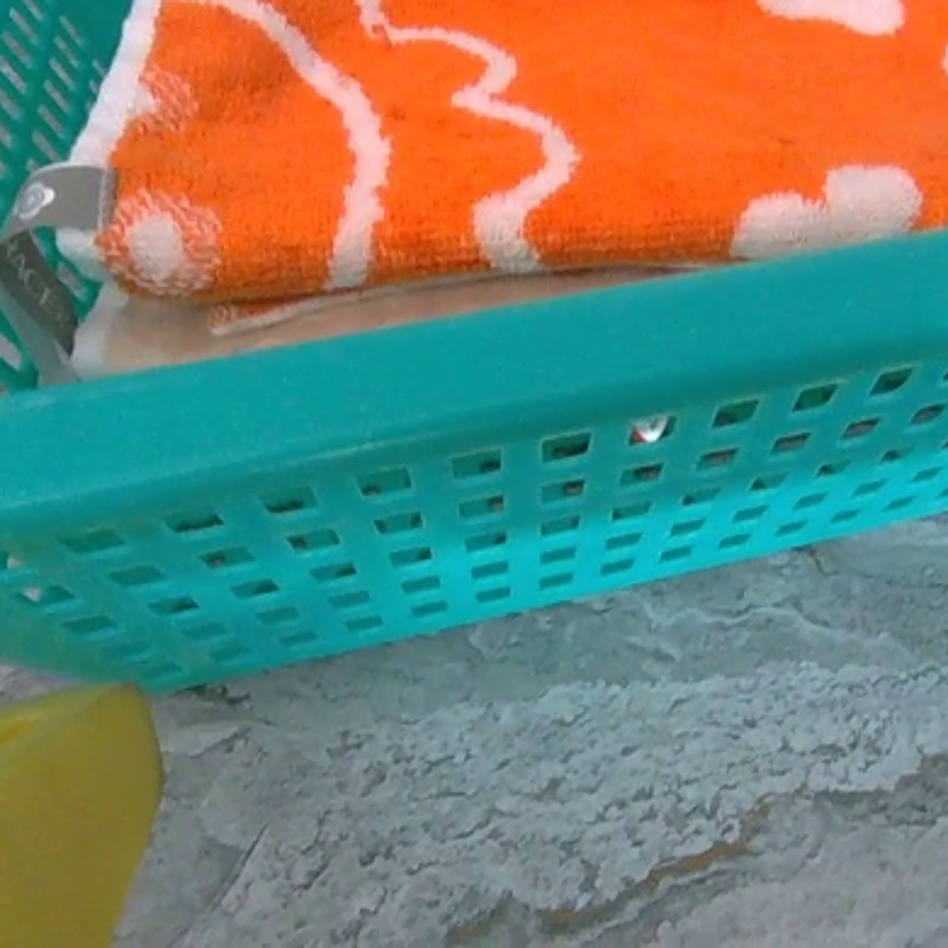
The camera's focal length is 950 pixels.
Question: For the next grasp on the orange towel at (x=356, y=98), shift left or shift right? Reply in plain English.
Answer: Left, judging by the image.

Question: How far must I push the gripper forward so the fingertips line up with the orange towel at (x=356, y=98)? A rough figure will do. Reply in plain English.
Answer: 119 millimetres along the approach axis.

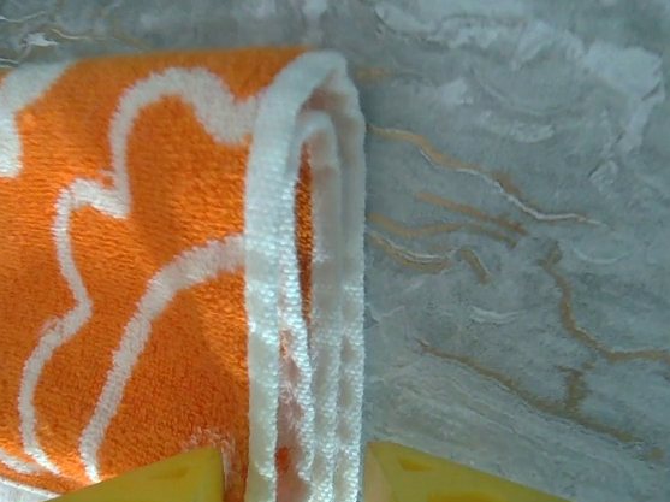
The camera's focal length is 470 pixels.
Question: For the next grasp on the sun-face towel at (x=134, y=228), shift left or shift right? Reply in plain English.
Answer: Left, judging by the image.

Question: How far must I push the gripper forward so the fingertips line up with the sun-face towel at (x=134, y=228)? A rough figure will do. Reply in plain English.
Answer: 27 millimetres along the approach axis.

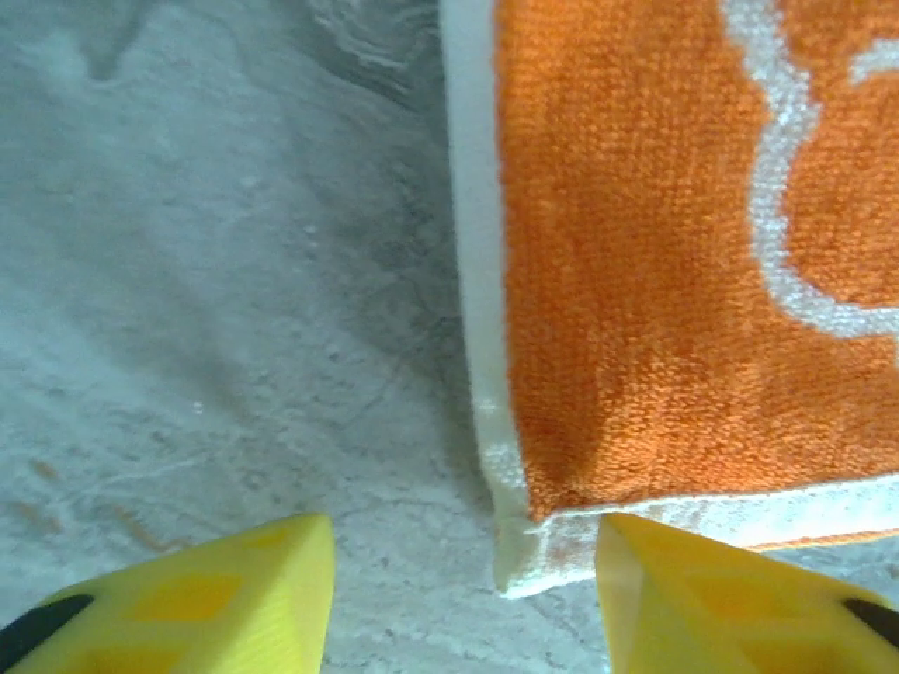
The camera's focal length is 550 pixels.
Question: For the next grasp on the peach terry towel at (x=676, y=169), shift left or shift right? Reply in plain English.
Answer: Right, judging by the image.

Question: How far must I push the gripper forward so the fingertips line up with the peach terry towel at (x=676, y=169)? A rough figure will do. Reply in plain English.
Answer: 15 millimetres along the approach axis.

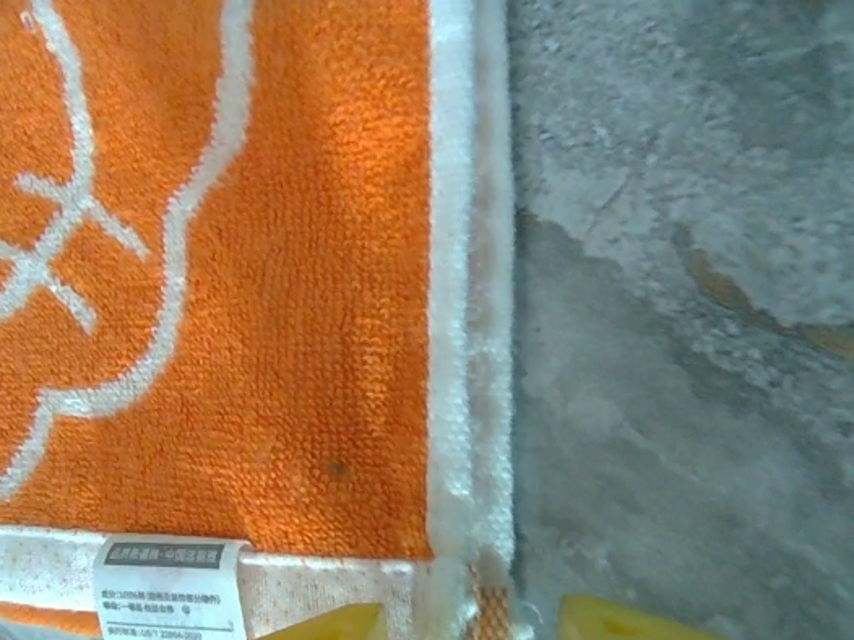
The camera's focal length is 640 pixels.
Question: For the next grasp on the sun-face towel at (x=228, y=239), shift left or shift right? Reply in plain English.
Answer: Left, judging by the image.

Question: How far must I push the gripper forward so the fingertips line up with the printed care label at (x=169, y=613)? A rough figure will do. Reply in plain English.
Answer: 12 millimetres along the approach axis.

